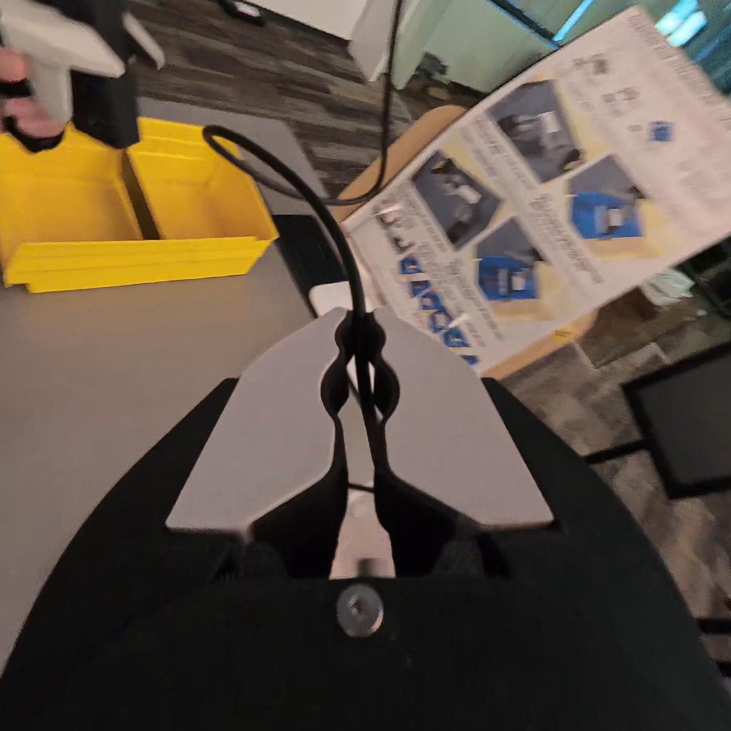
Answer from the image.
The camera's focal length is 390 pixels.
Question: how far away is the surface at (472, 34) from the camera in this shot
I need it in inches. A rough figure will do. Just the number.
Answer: 140

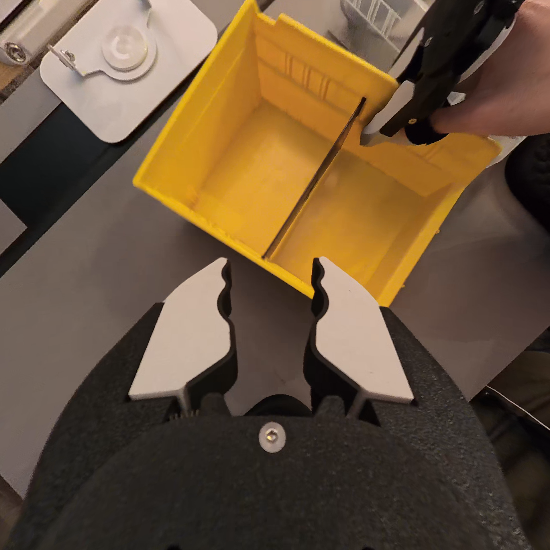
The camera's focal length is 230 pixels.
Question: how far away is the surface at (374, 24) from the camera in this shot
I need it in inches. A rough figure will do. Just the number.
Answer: 10

